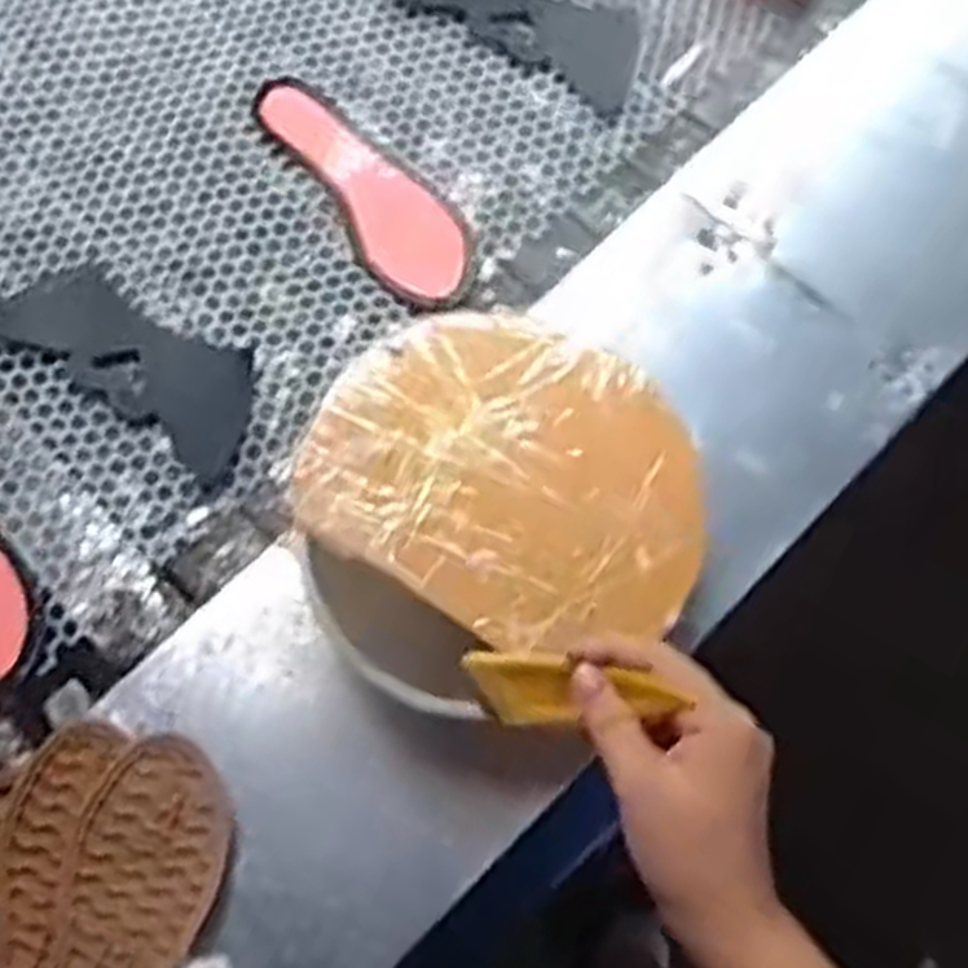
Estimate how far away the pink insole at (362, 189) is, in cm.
92.3
